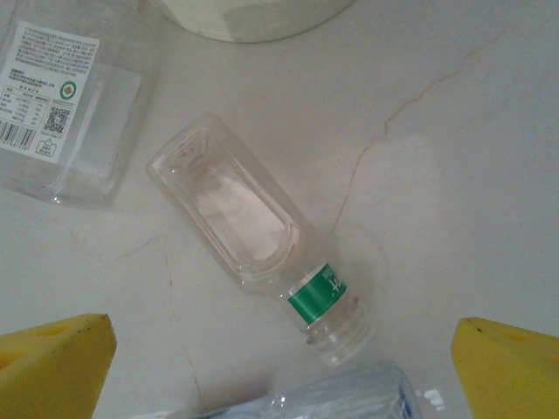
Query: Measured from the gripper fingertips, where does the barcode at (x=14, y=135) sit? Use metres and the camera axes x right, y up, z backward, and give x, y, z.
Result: (-0.170, 0.081, -0.124)
